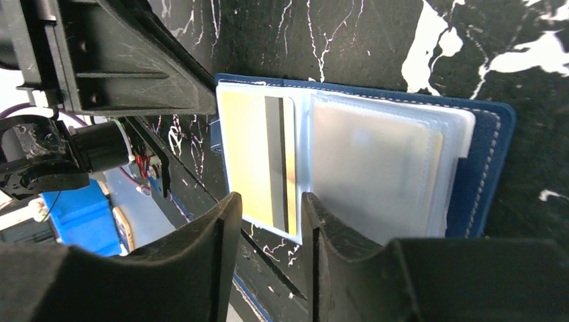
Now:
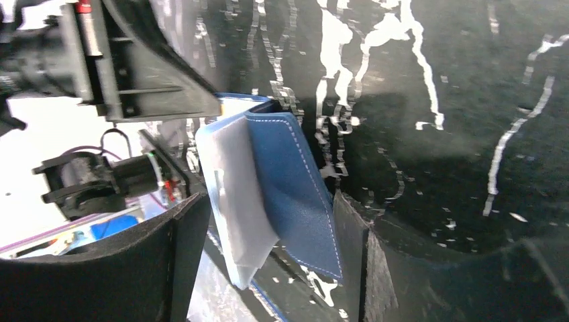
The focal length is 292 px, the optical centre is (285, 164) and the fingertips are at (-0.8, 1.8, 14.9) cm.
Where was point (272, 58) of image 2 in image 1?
[313, 47]
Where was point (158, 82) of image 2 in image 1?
[133, 64]
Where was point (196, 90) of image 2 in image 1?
[186, 79]
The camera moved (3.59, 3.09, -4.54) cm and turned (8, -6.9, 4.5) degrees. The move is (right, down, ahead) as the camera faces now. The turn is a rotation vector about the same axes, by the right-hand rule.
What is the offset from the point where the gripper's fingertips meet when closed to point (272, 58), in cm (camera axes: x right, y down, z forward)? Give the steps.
Same point in image 1: (313, 47)
Lens distortion: small
Corrected for the turn = (313, 47) rotated by (-8, 6.9, -4.5) degrees = (339, 87)
Shift in x = 339 - 272 = 67 px
Pixels from centre = 339 - 285 = 54 px
Depth = (focal length * move right - pixels from centre * move ahead) / shift = (292 * 3.59 - 54 * (-4.54)) / 67 = (1048.28 - (-245.16)) / 67 = 1293.44 / 67 = 19.3 cm
Right of the camera = (x - centre x) * depth / focal length = (272 - 285) * 19.3 / 292 = -0.9 cm
Down from the camera = (y - centre y) * depth / focal length = (58 - 164) * 19.3 / 292 = -7.0 cm
Offset = (right, down, depth) - fingertips = (-0.9, -7.0, 19.3) - (-0.8, 1.8, 14.9) = (-0.1, -8.8, 4.4) cm
Between the fingers? no
